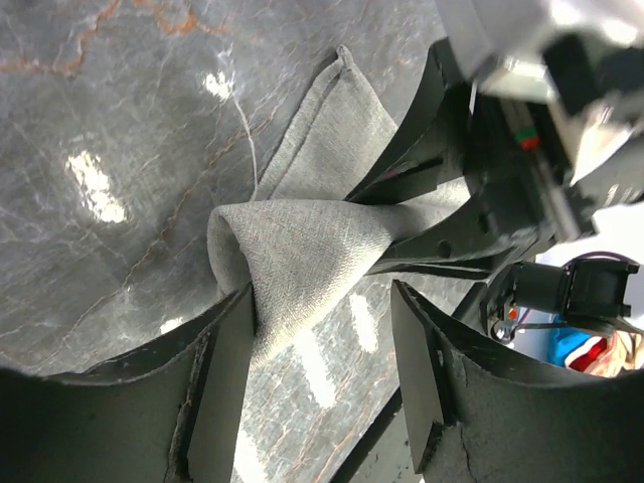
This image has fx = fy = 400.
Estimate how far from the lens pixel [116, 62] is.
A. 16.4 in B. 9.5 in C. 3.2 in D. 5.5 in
D.
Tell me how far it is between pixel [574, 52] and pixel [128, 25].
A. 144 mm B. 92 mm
A.
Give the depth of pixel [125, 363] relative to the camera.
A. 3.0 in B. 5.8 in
A.
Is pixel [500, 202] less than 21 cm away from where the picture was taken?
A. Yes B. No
A.
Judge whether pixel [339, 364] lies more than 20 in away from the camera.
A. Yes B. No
B.
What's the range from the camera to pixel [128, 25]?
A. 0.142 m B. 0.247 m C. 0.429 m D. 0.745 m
A.
